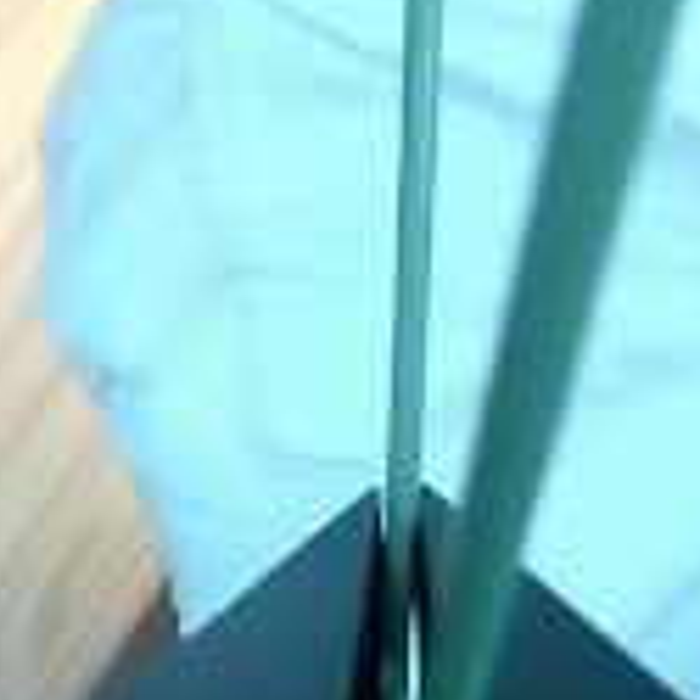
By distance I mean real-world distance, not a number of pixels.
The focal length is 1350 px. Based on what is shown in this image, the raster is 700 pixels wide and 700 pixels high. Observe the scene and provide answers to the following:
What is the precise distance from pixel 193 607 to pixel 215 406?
66mm

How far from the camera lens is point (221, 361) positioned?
0.363 meters

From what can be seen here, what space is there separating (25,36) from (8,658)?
0.608 ft

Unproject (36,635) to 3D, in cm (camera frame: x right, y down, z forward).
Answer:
(-9.5, 8.7, 40.9)

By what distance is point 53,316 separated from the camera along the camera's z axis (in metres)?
0.385

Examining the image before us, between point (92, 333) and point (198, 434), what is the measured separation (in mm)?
42

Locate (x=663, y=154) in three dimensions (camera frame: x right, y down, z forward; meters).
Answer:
(0.083, -0.052, 0.354)

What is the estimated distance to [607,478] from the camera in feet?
1.246

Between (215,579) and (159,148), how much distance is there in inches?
4.82

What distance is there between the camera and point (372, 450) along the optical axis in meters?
0.360

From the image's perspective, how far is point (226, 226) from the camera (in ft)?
1.160

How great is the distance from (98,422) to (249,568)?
0.064 metres

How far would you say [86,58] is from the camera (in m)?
0.379

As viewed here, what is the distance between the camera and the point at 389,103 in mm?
341

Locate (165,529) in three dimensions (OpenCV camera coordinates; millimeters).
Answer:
(-53, 52, 388)

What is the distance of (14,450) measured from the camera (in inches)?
15.75

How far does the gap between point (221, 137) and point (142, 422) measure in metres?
0.084

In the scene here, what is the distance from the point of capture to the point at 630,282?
0.363m
